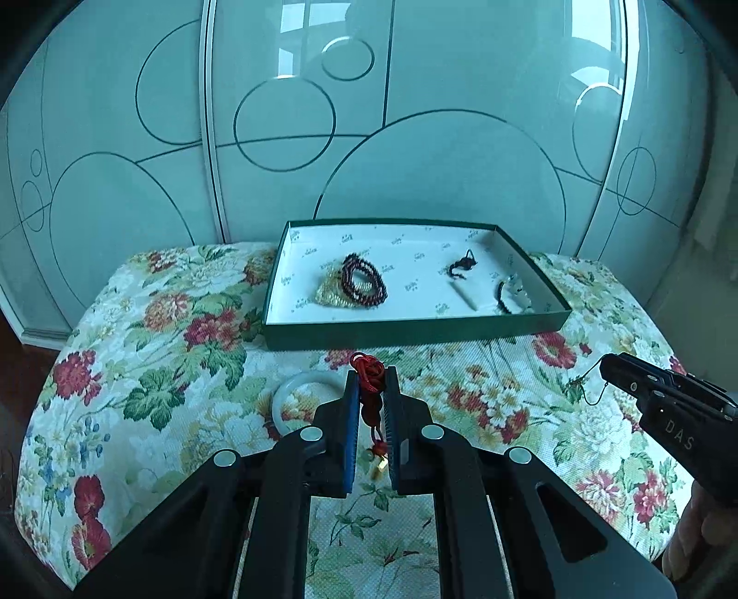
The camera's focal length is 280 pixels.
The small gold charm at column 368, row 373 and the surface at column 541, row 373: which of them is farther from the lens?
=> the surface at column 541, row 373
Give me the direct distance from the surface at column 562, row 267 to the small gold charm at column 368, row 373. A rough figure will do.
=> approximately 469 mm
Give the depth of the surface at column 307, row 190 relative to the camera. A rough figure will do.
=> approximately 400 mm
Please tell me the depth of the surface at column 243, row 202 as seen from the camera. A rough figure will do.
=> approximately 398 mm
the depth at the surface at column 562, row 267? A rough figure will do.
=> approximately 420 mm
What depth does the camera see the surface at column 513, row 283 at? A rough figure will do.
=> approximately 347 mm
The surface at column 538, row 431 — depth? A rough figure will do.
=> approximately 198 mm
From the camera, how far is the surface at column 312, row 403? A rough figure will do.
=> approximately 213 mm
